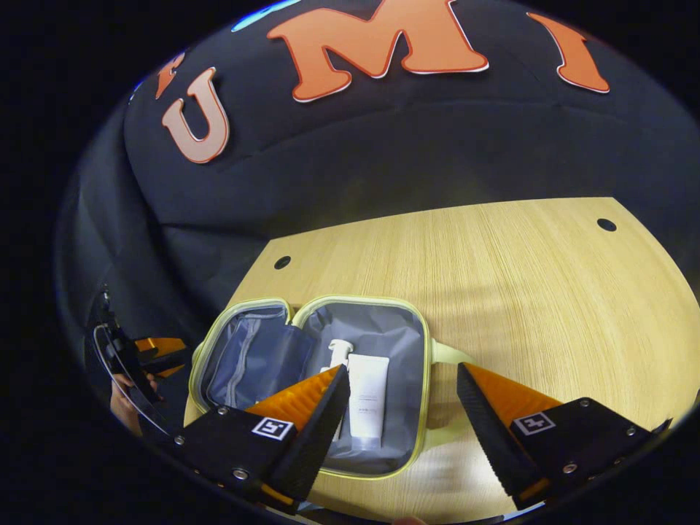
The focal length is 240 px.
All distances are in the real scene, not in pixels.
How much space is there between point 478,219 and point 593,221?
318 mm

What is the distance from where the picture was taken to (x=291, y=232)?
2.248ft

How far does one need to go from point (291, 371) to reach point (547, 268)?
0.472 metres

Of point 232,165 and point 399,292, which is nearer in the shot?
point 399,292

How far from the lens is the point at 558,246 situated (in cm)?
32.7

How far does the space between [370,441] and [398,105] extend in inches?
22.97

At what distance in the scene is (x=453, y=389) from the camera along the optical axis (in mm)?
245

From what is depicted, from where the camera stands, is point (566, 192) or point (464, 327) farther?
point (566, 192)

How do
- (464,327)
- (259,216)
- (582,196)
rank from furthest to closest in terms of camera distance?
1. (259,216)
2. (582,196)
3. (464,327)

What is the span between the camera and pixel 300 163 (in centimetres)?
46.7

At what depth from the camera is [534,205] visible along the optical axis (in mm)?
436

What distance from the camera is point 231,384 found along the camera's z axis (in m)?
0.337

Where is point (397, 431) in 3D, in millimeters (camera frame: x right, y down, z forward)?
(44, 237, 215)

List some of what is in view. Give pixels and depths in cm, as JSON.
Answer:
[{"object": "tube", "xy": [368, 401], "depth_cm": 25.1}, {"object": "suitcase", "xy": [307, 352], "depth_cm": 34.5}, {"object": "counter", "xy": [511, 292], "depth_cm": 31.3}]

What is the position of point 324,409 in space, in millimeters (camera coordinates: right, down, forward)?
(-17, 82, 95)

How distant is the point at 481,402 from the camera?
0.080m

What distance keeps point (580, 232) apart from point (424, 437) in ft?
1.778

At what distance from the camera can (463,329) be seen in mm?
305
